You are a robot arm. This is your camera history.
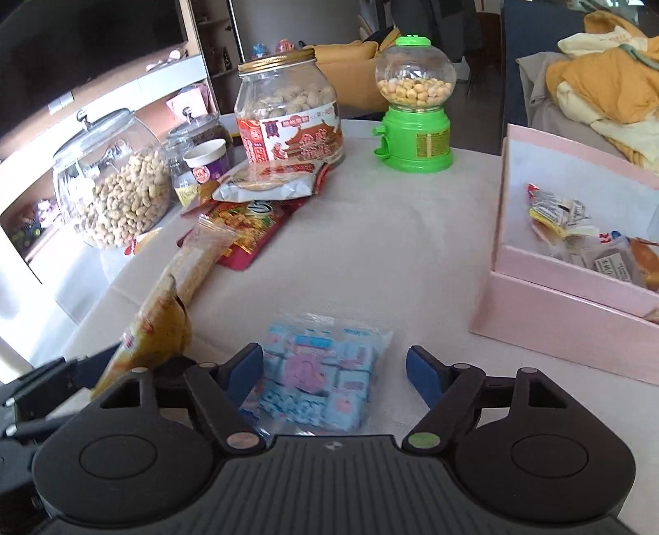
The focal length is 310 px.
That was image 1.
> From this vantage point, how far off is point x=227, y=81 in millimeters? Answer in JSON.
{"value_mm": 2053}
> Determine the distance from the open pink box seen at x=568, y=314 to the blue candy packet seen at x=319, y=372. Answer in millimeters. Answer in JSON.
{"value_mm": 134}
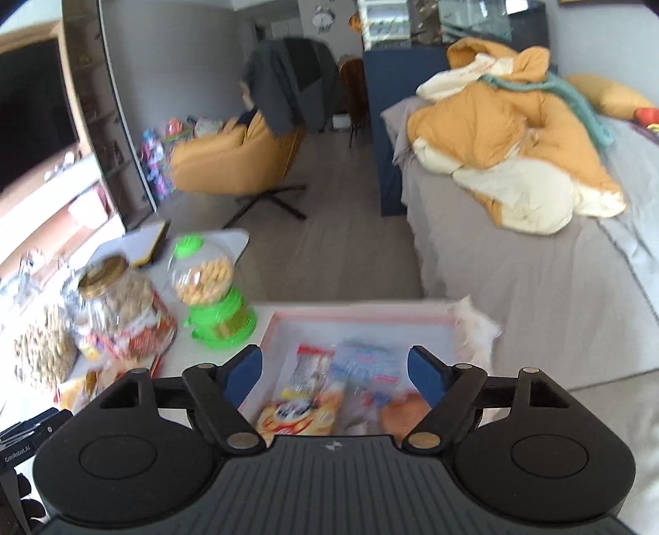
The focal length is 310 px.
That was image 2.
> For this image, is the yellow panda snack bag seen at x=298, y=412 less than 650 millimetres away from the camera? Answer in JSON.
{"value": true}
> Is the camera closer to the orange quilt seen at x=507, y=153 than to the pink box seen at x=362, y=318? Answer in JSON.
{"value": false}
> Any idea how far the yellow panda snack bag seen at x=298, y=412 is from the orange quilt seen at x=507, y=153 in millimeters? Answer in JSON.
{"value_mm": 786}
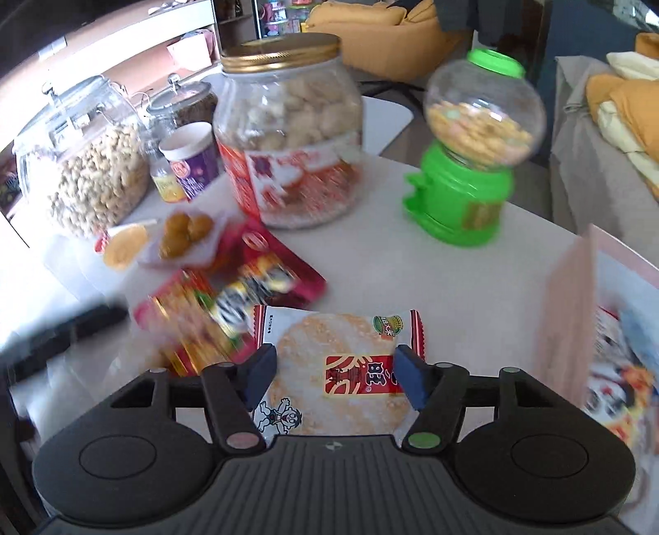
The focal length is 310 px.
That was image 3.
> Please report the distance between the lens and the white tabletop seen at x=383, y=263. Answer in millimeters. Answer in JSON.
{"value_mm": 225}
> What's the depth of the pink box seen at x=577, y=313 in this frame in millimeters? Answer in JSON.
{"value_mm": 137}
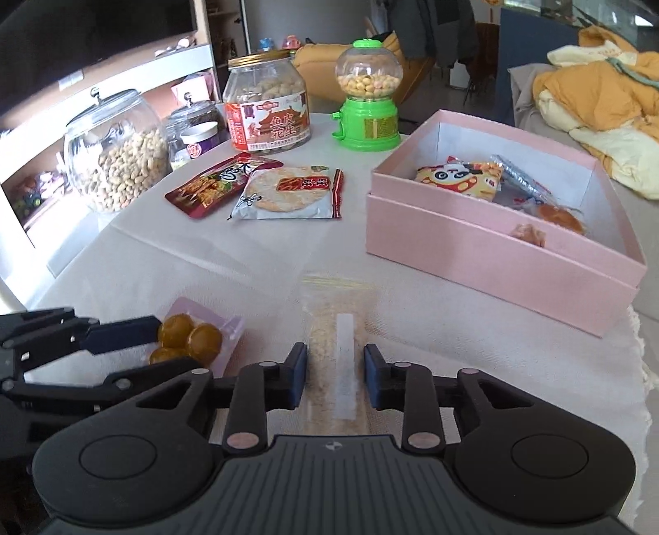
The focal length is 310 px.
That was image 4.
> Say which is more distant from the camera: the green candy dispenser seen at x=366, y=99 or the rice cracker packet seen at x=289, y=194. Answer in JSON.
{"value": "green candy dispenser"}
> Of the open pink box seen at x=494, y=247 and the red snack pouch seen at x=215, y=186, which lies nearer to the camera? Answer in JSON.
{"value": "open pink box"}
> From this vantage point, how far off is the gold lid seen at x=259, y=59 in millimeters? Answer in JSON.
{"value_mm": 311}
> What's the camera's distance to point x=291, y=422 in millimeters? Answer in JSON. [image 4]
{"value_mm": 144}
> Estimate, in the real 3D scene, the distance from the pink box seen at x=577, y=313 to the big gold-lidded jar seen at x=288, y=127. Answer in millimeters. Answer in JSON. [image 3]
{"value_mm": 212}
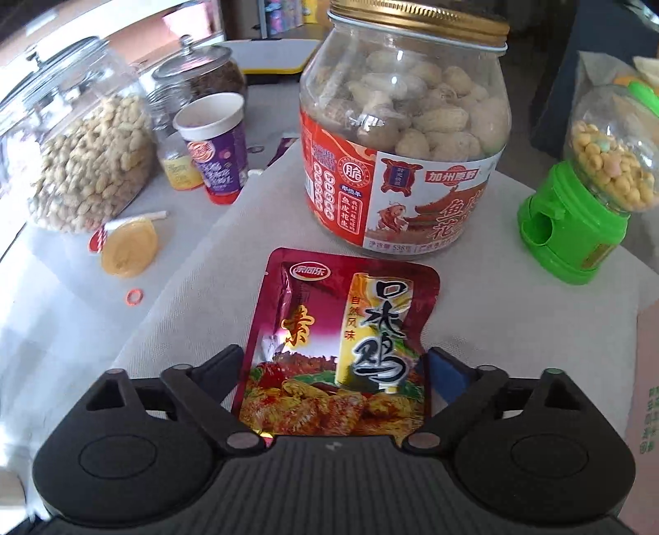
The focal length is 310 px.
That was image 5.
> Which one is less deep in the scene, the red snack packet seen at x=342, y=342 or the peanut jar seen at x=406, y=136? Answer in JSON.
{"value": "peanut jar"}
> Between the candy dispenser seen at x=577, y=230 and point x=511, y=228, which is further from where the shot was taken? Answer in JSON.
{"value": "point x=511, y=228"}
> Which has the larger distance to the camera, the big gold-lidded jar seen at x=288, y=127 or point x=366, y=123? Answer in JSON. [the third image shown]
{"value": "point x=366, y=123"}
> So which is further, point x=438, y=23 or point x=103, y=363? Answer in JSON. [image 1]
{"value": "point x=438, y=23"}
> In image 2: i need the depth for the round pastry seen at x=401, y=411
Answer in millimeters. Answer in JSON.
{"value_mm": 265}
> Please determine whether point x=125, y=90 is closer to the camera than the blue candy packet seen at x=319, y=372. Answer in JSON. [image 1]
{"value": false}
